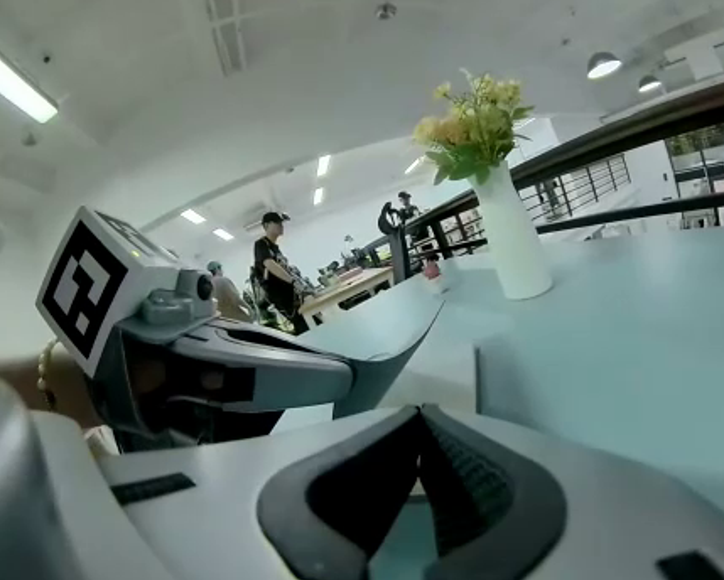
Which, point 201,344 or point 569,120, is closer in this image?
point 201,344

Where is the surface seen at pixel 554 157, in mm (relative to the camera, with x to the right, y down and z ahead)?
(532, -388, 541)

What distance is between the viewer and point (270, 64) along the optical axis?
2310 mm

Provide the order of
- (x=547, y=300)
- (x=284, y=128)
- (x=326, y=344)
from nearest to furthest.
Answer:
(x=547, y=300) < (x=326, y=344) < (x=284, y=128)

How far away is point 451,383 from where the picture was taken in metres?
0.271

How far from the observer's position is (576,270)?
0.367m

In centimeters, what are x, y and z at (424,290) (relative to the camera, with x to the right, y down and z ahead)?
(19.0, 0.3, 76.9)

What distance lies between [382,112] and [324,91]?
2.318 feet

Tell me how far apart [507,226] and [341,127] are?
290.7 cm

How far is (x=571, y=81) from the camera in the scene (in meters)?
2.734

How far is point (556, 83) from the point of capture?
2764 mm

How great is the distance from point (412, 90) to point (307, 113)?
4.409ft

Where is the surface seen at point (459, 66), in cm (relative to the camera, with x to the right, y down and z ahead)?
(118.5, -314.3, 265.9)

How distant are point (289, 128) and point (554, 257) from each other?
2.922m

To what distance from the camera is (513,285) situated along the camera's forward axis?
1.273 feet

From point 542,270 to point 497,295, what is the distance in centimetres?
11.4

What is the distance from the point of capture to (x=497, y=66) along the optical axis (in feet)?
8.830

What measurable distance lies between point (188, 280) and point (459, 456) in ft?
0.608

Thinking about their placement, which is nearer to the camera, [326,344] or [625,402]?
[625,402]

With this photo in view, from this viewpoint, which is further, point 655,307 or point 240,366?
point 655,307

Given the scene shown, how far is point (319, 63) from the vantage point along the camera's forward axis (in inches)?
94.35

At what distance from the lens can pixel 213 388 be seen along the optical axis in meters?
0.130

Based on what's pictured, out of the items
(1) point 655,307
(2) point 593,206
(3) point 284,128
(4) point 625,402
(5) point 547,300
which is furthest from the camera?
(2) point 593,206
